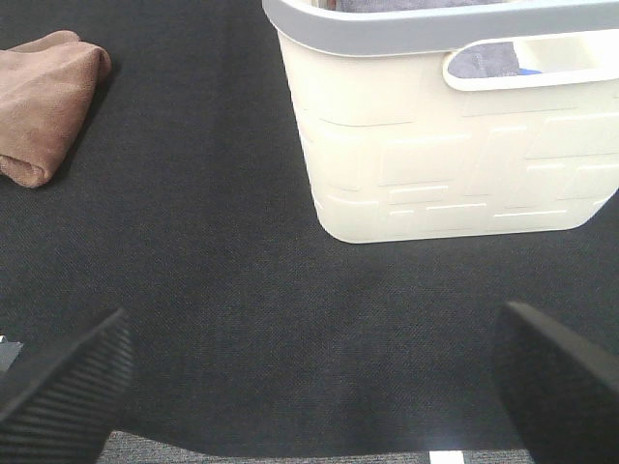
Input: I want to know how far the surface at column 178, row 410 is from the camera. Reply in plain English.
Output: Looking through the camera, the surface at column 178, row 410 is about 30.6 cm away.
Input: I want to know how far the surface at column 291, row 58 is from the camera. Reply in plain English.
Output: Looking through the camera, the surface at column 291, row 58 is about 21.9 cm away.
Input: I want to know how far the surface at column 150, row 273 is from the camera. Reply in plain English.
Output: Looking through the camera, the surface at column 150, row 273 is about 36.0 cm away.
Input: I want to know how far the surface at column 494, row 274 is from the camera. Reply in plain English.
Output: Looking through the camera, the surface at column 494, row 274 is about 34.1 cm away.
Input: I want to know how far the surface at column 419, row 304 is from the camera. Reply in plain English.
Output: Looking through the camera, the surface at column 419, row 304 is about 33.2 cm away.
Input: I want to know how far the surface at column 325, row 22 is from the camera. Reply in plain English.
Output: Looking through the camera, the surface at column 325, row 22 is about 19.2 cm away.
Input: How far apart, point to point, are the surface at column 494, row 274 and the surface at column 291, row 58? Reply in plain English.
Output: The surface at column 494, row 274 and the surface at column 291, row 58 are 21.5 cm apart.
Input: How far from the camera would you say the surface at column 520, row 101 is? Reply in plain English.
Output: The surface at column 520, row 101 has a depth from the camera of 22.9 cm.
